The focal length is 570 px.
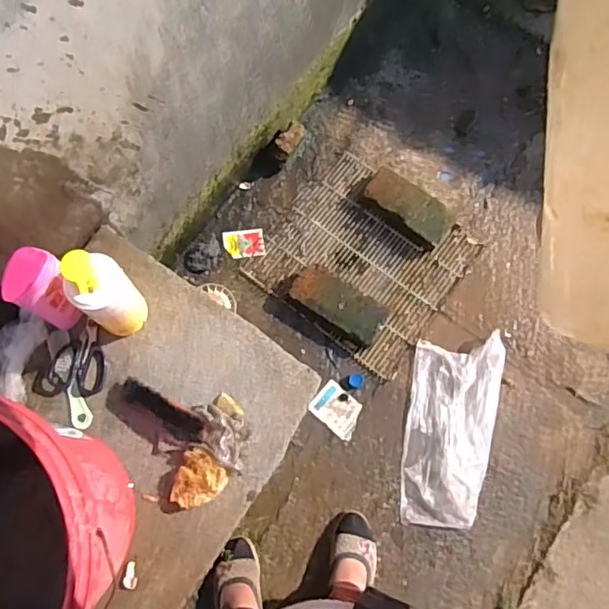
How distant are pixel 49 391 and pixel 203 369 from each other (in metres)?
0.247

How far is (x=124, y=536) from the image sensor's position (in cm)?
77.7

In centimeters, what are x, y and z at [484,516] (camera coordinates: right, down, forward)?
(39.5, 47.1, 135.4)

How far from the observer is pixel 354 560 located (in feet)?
4.137

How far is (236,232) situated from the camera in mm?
1498

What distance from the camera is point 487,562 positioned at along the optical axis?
1328 mm

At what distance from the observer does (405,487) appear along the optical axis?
4.423 feet

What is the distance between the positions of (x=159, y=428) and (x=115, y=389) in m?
0.099

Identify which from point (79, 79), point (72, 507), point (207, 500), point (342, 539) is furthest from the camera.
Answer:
point (342, 539)

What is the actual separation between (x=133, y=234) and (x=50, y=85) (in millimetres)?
529

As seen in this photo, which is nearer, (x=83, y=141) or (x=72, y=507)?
(x=72, y=507)

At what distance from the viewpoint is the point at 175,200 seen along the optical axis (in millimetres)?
1237

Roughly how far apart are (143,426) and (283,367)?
0.786 feet

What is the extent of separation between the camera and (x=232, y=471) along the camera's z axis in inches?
34.01

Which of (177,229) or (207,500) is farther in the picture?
(177,229)

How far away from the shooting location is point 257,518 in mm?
1307

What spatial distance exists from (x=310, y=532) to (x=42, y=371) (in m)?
0.720

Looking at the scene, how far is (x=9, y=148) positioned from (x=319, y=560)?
1.054 m

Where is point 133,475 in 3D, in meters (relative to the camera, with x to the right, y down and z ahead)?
(-0.269, 0.263, 0.887)

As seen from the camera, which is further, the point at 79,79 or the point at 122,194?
the point at 122,194

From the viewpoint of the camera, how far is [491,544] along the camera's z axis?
1340 millimetres

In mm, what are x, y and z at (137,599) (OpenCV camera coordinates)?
(-246, 424, 837)

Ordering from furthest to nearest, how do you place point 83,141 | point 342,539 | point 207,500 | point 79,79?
point 342,539 > point 207,500 > point 83,141 > point 79,79
